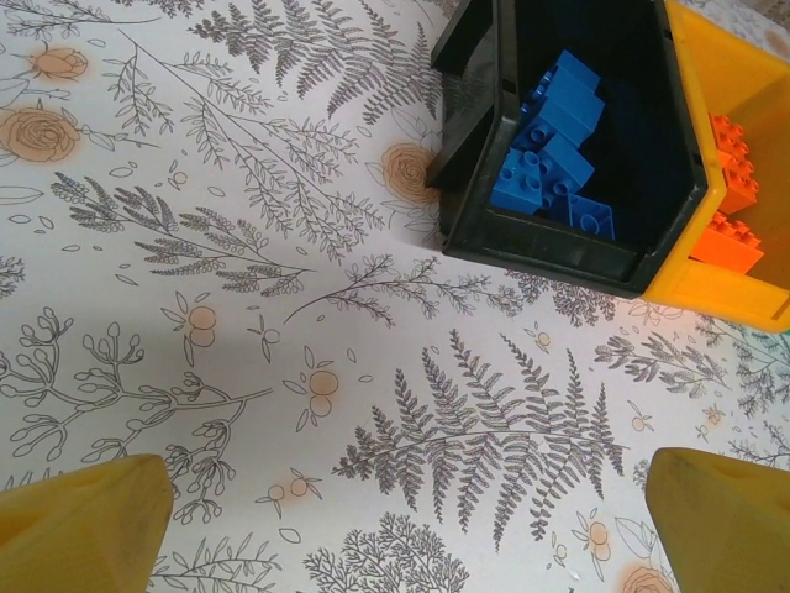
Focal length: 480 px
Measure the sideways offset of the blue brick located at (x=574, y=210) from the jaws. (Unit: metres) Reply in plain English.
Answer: Seen from the wrist camera, the blue brick located at (x=574, y=210) is offset from the fingertips by 0.096 m right.
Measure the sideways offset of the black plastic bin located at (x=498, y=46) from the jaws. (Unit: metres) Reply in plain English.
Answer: Seen from the wrist camera, the black plastic bin located at (x=498, y=46) is offset from the fingertips by 0.041 m right.
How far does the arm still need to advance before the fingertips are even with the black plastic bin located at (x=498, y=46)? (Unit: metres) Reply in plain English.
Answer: Ignoring sideways offset, the black plastic bin located at (x=498, y=46) is ahead of the fingertips along the gripper's pointing direction by 0.168 m.
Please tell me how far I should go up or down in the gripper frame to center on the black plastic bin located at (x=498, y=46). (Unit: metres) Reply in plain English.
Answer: The up/down move of the end effector in its own frame that lines it up with the black plastic bin located at (x=498, y=46) is 0.079 m up.
